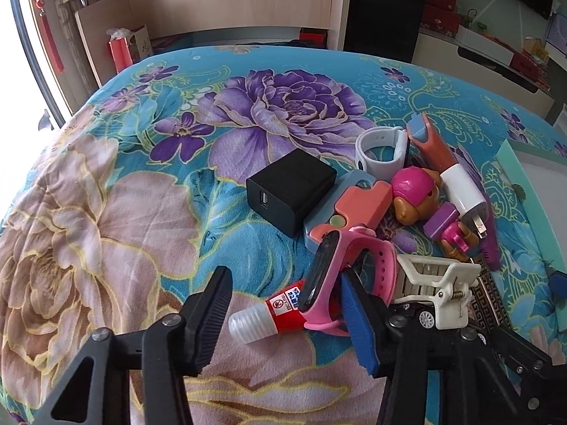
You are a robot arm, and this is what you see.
- With respect to the pink wristband at (328, 285), what is the relative position of the red glue tube at (273, 312) along the camera's left/right, up/down and forward/back axes? I need it in mm. Positive means right and up and forward. Return JSON.
- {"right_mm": -26, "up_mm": -19, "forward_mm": 14}
- Would the black charger turn out too wide for fingers spreading to 93 millimetres? Return JSON.
- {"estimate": false}
- Which 3D move takes the pink wristband at (328, 285) to the black charger at (289, 191), stated as camera left/right, up/down and forward/back distances? I need it in mm. Positive means right and up and forward. Return JSON.
- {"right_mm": -16, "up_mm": 45, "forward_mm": 47}
- Quick one: in the image, is the pink toy dog right of the red glue tube or left of it? Return JSON.
- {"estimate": "right"}
- Hey, in this wrist-cam shot, is the red glue tube down or up from the pink toy dog? Return JSON.
- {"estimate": "down"}
